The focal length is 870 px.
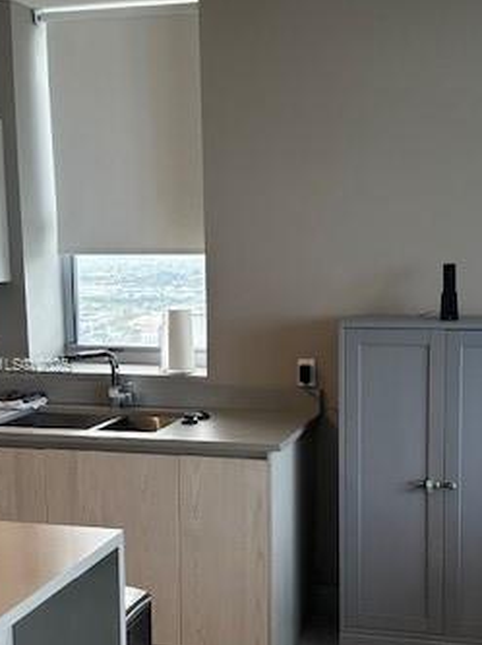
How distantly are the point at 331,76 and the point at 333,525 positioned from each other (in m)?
1.87

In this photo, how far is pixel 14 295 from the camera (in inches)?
161

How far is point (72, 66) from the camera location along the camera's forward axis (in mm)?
4120

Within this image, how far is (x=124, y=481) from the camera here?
10.7 ft

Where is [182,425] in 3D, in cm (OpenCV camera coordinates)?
(-23, 41, 347)

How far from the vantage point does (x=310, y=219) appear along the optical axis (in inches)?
143

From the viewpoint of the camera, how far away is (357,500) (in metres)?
3.21

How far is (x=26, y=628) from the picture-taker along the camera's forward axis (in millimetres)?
2218

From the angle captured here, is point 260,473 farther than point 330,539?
No

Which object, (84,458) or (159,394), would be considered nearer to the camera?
(84,458)

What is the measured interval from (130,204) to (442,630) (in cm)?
229

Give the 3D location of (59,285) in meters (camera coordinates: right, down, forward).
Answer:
(-0.88, -0.17, 4.32)

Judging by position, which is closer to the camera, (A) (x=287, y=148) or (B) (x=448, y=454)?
(B) (x=448, y=454)

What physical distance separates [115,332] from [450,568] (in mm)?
1965

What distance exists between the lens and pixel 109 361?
13.2 ft

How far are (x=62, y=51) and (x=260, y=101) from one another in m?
1.06

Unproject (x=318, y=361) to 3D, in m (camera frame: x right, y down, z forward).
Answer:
(0.33, 0.16, 3.67)

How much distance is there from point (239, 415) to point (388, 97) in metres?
1.43

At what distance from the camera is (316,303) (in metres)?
3.66

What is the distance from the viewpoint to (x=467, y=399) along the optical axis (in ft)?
10.0

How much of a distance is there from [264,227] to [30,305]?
3.87 feet
